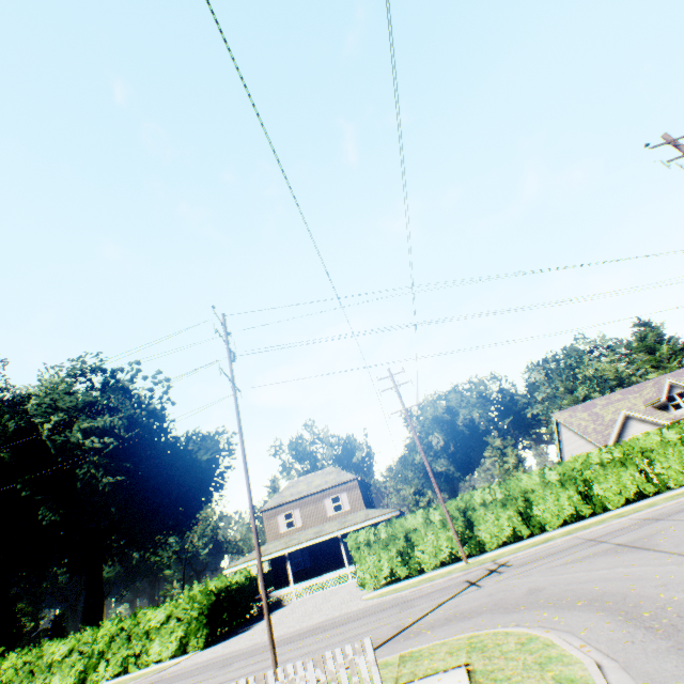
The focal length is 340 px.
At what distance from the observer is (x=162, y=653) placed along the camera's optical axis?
19938 mm

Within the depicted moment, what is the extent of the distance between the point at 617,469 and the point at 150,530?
5377 centimetres

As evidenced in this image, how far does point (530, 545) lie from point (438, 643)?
11382 mm

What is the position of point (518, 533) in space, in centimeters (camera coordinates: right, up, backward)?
(1013, -1099, -1959)

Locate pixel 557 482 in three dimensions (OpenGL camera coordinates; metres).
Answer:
(12.79, -8.35, -20.31)

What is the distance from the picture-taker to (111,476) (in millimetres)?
41656

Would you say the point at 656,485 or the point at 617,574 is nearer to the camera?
the point at 617,574

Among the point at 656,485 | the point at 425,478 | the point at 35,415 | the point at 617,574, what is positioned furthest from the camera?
the point at 425,478

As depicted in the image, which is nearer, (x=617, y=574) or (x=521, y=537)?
(x=617, y=574)

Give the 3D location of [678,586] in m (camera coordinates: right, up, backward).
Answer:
(7.39, -5.37, -7.52)

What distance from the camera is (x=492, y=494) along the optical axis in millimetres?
21156

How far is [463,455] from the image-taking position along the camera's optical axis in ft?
219

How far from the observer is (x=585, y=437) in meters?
32.2

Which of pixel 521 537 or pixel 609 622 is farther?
pixel 521 537

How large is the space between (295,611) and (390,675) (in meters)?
18.6

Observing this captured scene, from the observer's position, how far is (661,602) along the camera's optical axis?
708cm

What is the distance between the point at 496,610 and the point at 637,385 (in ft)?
121

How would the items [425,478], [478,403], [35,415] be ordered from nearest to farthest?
[35,415], [425,478], [478,403]

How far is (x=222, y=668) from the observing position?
1415cm

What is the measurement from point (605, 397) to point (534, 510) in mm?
21625

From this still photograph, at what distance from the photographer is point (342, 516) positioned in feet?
109

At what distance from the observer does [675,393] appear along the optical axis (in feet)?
103

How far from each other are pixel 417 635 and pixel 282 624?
1293cm
